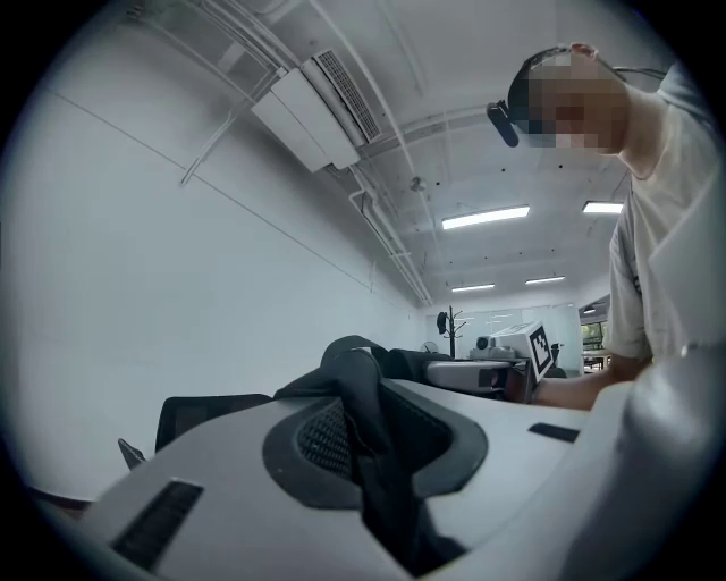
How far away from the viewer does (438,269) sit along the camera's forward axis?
502.4cm

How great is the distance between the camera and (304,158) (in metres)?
1.368

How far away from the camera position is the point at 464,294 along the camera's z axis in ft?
17.450

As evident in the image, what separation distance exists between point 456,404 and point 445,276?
5.930m

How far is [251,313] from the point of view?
1118mm

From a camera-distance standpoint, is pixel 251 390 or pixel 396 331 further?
pixel 396 331

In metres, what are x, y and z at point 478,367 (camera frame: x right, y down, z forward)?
(0.121, 0.081, 0.155)

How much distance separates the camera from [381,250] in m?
3.479

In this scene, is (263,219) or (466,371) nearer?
(466,371)

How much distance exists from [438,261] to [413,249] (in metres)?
1.017

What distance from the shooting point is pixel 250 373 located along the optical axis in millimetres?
1033

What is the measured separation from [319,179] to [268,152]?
0.759m

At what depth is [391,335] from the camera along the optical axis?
3398mm

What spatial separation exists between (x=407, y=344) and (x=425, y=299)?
1.531 meters

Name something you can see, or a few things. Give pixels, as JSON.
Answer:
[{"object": "black strap", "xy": [365, 437]}]

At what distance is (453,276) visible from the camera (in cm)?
531.1

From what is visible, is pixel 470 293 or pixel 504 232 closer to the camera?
pixel 504 232

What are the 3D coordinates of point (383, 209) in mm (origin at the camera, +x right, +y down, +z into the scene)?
(305, -1286, 2509)
